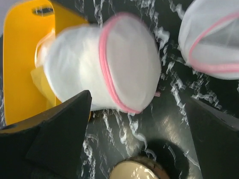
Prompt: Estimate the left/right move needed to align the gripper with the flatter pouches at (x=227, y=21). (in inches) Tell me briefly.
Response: I'd say 4.6 in right.

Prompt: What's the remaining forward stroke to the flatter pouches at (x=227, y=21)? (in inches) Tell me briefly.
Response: Still 4.5 in.

